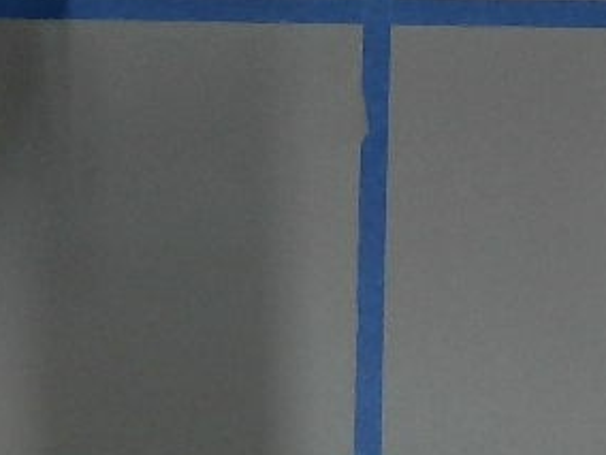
Prompt: In this picture, how far from the camera is point (x=54, y=274)? Round it.
Response: Its depth is about 37 cm.

Prompt: In this picture, how far from the camera is point (x=304, y=122)? Round it.
Response: Its depth is about 35 cm.

Prompt: In this picture, how far from the camera is point (x=374, y=218)? Round it.
Response: Its depth is about 35 cm.

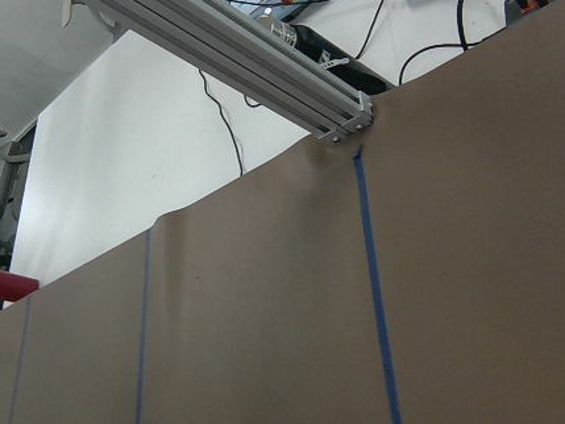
Prompt: In this picture, how far from the camera is point (x=455, y=177)? Round it.
Response: Its depth is about 60 cm.

Prompt: In this picture, how far from the camera is point (x=423, y=238)? Round it.
Response: Its depth is about 61 cm.

Prompt: In this picture, how far from the camera is point (x=274, y=316)? Round it.
Response: Its depth is about 74 cm.

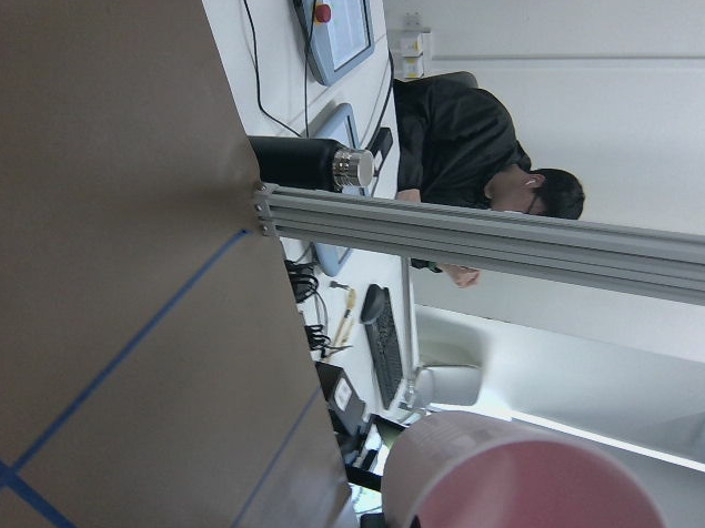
Prompt: In this picture, how far from the camera is point (x=247, y=233)? Round it.
Response: Its depth is about 65 cm.

Prompt: In this picture, how far from the camera is point (x=420, y=152)? Round it.
Response: Its depth is about 142 cm.

Prompt: In this picture, how far from the camera is point (x=210, y=349)? Round it.
Response: Its depth is about 63 cm.

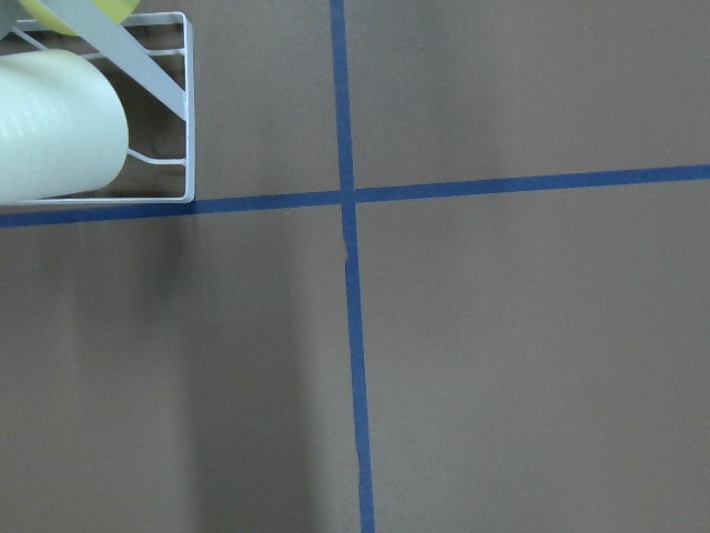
Prompt: In this picture, how far from the camera is point (x=233, y=506)? Round it.
Response: Its depth is about 37 cm.

Prompt: In this picture, how far from the camera is point (x=495, y=318)? Round it.
Response: Its depth is about 36 cm.

Prompt: In this picture, how far from the camera is point (x=341, y=435)? Round it.
Response: Its depth is about 36 cm.

